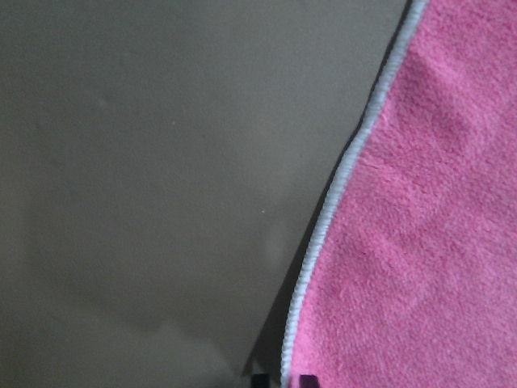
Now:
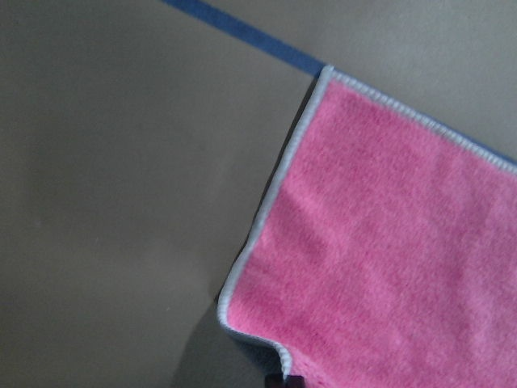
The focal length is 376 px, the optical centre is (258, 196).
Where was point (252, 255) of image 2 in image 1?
[370, 139]
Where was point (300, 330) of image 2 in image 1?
[432, 238]
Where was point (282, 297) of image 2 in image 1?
[410, 195]
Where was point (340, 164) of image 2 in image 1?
[487, 19]
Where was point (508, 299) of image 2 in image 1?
out of view
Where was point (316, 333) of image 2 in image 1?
[453, 242]
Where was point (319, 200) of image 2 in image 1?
[460, 66]
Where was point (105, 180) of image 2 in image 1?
[186, 42]
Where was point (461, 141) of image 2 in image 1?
out of view
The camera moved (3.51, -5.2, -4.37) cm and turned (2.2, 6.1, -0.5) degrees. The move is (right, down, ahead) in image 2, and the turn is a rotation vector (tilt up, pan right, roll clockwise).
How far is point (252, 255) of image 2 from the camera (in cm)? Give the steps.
Same point in image 1: (370, 139)
Lens distortion: small
Corrected for the turn = (370, 139) rotated by (-2.2, -6.1, 0.5) degrees = (328, 156)
Disparity in y = 156 − 255 = -99 px
Pixels from centre = 156 − 196 = -40 px
Depth = (focal length × move down − pixels from centre × move ahead) / disparity = (376 × (-5.2) − (-40) × (-4.37)) / (-99) = (-1955.2 − 174.8) / (-99) = -2130 / (-99) = 21.5 cm
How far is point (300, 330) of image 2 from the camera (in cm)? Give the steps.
Same point in image 1: (432, 238)
Lens distortion: small
Corrected for the turn = (432, 238) rotated by (-2.2, -6.1, 0.5) degrees = (386, 252)
Disparity in x = 386 − 300 = 86 px
Pixels from centre = 386 − 258 = 128 px
Depth = (focal length × move right − pixels from centre × move ahead) / disparity = (376 × 3.51 − 128 × (-4.37)) / 86 = (1319.76 − (-559.36)) / 86 = 1879.12 / 86 = 21.9 cm
